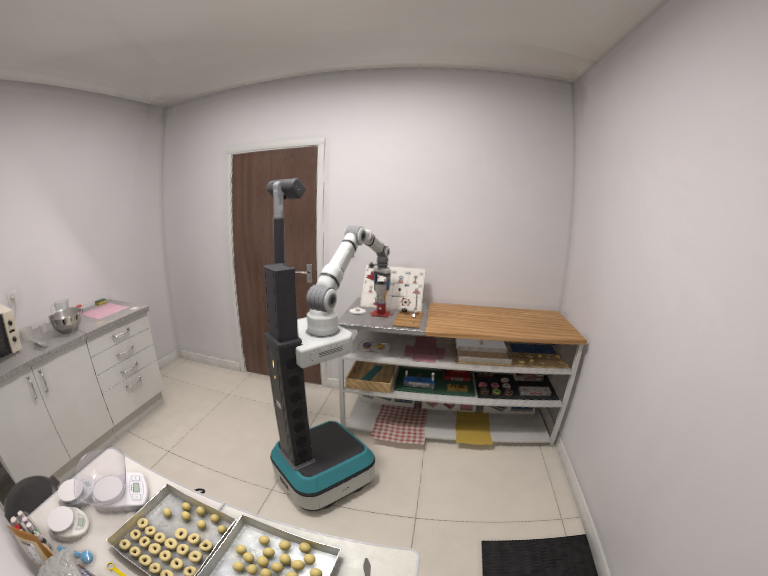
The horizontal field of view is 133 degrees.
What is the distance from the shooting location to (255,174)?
2.417 metres

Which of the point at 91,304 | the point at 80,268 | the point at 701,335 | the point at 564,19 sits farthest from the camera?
the point at 91,304

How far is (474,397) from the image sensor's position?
2016 mm

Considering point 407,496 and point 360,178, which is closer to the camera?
point 407,496

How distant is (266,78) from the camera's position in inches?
84.48

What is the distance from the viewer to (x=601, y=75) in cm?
139.5

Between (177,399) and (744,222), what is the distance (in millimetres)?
3559

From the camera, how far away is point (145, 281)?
2.540m

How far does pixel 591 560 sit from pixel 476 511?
0.721m

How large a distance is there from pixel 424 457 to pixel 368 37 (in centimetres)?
265.2

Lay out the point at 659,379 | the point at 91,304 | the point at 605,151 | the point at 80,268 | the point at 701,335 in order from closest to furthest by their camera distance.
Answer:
the point at 701,335 → the point at 659,379 → the point at 605,151 → the point at 80,268 → the point at 91,304

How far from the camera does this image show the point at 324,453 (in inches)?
63.58

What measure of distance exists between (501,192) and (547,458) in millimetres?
1875

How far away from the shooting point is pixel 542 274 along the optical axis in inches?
88.02

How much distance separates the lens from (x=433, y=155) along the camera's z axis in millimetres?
2167

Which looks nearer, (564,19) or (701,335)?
(701,335)

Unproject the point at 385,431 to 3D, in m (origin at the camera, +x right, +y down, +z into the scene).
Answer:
(0.010, 0.987, 2.124)

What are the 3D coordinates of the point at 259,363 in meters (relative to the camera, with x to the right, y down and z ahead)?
(-1.153, 0.699, 2.854)

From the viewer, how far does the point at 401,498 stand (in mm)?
1604

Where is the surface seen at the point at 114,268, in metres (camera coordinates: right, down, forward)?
(-2.296, -0.166, 2.152)

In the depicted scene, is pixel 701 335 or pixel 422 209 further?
pixel 422 209

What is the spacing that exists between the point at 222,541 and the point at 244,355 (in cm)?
239.3

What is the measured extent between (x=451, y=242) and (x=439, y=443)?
4.649 ft
